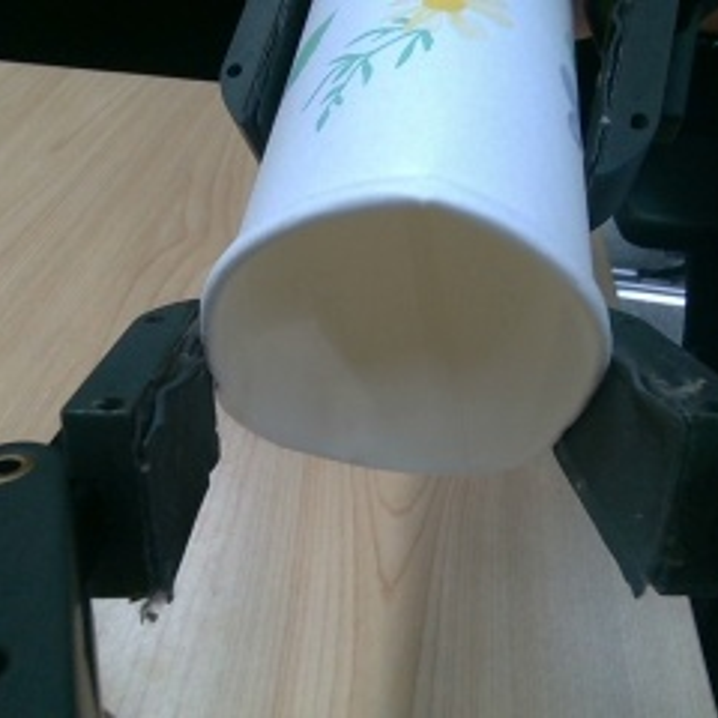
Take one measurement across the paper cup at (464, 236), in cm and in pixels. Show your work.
Actual size ≈ 4.3 cm
Opposite edges: (240, 236), (587, 236)
Size in the image = 587 - 240 = 347 px
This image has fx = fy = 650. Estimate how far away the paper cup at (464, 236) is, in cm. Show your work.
Distance from the camera = focal length · actual size / size in the image = 650 · 4.3 / 347 = 8.1 cm
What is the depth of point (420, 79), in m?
0.085
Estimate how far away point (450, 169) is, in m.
0.076
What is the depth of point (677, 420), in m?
0.074
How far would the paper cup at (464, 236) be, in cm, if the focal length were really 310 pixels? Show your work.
Distance from the camera = focal length · actual size / size in the image = 310 · 4.3 / 347 = 3.8 cm
